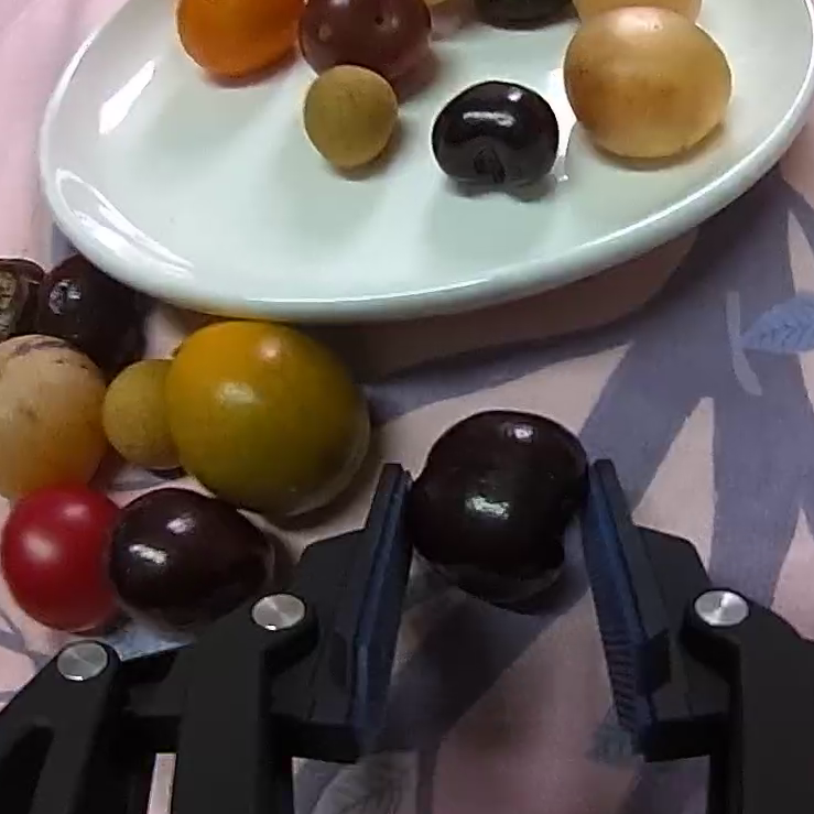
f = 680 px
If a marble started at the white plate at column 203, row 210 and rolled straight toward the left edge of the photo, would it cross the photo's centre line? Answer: No.
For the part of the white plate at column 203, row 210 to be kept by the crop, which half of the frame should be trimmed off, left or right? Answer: Right.
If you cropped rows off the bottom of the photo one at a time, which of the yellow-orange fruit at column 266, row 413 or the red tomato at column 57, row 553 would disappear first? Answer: The red tomato.
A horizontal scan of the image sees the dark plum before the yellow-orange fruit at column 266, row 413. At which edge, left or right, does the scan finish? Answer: Left.
